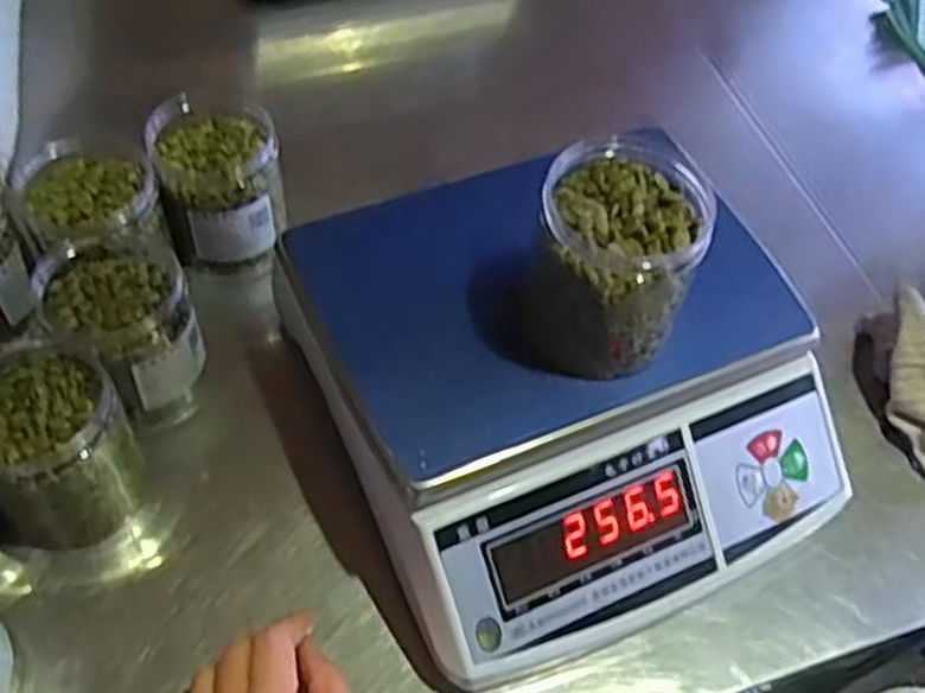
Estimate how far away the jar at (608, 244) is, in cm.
47.1
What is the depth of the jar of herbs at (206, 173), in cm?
63.7
